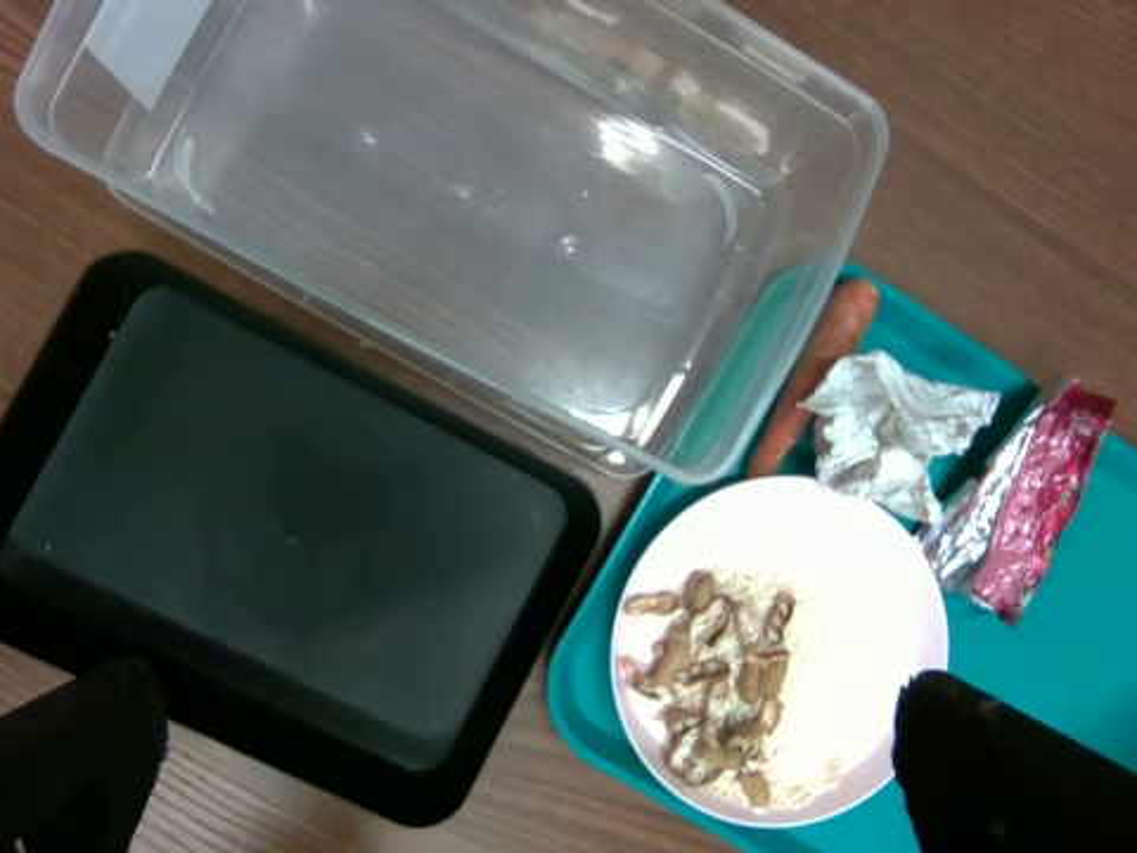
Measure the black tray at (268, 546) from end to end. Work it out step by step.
Actual span ~ 28.5 cm
Edge pixels: (6, 416), (523, 674)
Span in pixels = sqrt((523 - 6)**2 + (674 - 416)**2) = 578 px
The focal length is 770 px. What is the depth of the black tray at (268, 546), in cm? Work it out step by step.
Distance = focal length * actual span / span in pixels = 770 * 28.5 / 578 = 38.0 cm
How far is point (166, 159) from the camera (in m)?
0.383
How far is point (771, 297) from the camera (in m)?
0.406
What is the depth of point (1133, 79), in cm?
45.6
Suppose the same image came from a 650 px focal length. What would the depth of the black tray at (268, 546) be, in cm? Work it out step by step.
Distance = focal length * actual span / span in pixels = 650 * 28.5 / 578 = 32.1 cm
